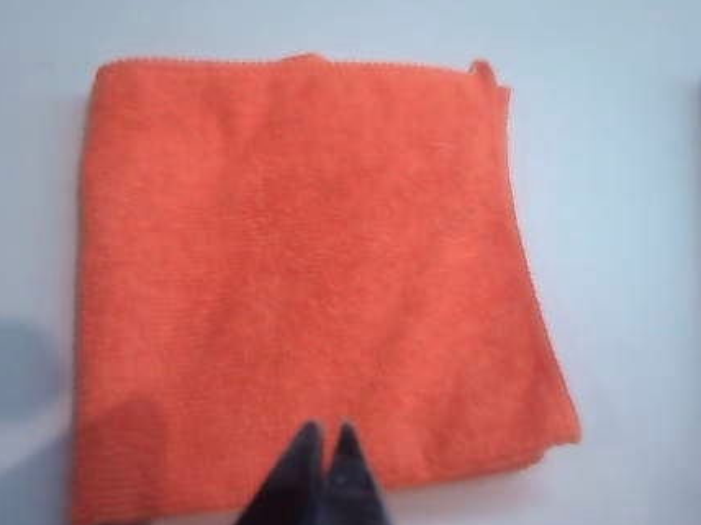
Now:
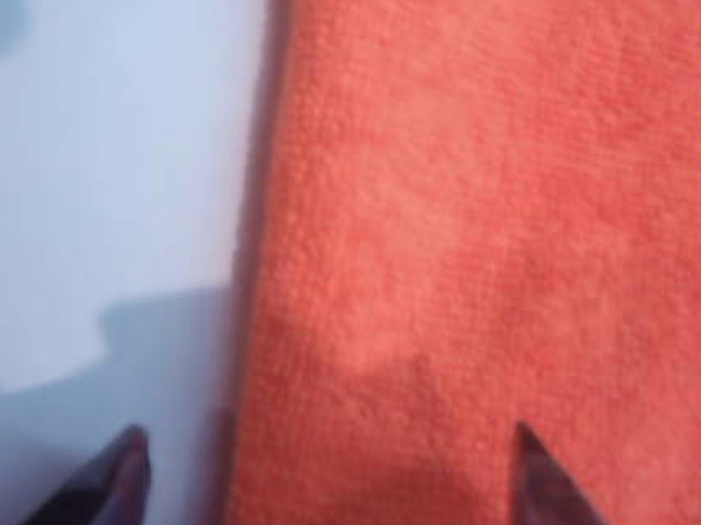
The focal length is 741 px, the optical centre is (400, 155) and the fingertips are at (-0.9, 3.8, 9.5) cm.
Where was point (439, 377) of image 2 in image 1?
[176, 373]
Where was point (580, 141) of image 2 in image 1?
[247, 235]
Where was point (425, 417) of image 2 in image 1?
[169, 395]
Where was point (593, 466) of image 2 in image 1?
[267, 397]
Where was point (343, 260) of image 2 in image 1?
[112, 326]
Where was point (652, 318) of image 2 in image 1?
[296, 314]
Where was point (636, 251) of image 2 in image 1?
[284, 282]
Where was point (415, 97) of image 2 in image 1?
[145, 238]
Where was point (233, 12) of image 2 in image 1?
[57, 227]
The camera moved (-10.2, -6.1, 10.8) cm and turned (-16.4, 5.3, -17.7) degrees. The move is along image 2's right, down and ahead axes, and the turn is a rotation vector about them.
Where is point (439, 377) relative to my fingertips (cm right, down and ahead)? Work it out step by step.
Same point in image 1: (176, 373)
Lens distortion: small
With the camera's turn undone = (176, 373) rotated by (16.4, -5.3, 17.7) degrees = (83, 73)
Shift in x = 83 - 439 = -356 px
Pixels from centre = 83 - 400 = -317 px
Depth = (focal length × move right - pixels from centre × move ahead) / shift = (741 × (-10.2) - (-317) × 10.8) / (-356) = (-7558.2 - (-3423.6)) / (-356) = -4134.6 / (-356) = 11.6 cm
Right of the camera = (x - centre x) × depth / focal length = (439 - 400) × 11.6 / 741 = 0.6 cm
Down from the camera = (y - centre y) × depth / focal length = (377 - 155) × 11.6 / 741 = 3.5 cm
From the fingertips = (right, down, depth) - fingertips = (0.6, 3.5, 11.6) - (-0.9, 3.8, 9.5) = (1.5, -0.3, 2.1) cm
Would the fingertips close on that exact spot? no
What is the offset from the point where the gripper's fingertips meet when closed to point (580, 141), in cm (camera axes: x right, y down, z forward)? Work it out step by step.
Same point in image 1: (247, 235)
Lens distortion: small
With the camera's turn undone = (247, 235) rotated by (16.4, -5.3, 17.7) degrees = (186, -40)
Shift in x = 186 - 580 = -394 px
Pixels from centre = 186 - 400 = -214 px
Depth = (focal length × move right - pixels from centre × move ahead) / shift = (741 × (-10.2) - (-214) × 10.8) / (-394) = (-7558.2 - (-2311.2)) / (-394) = -5247 / (-394) = 13.3 cm
Right of the camera = (x - centre x) × depth / focal length = (580 - 400) × 13.3 / 741 = 3.2 cm
Down from the camera = (y - centre y) × depth / focal length = (141 - 155) × 13.3 / 741 = -0.3 cm
From the fingertips = (right, down, depth) - fingertips = (3.2, -0.3, 13.3) - (-0.9, 3.8, 9.5) = (4.1, -4.1, 3.8) cm
Would the fingertips close on that exact spot? no
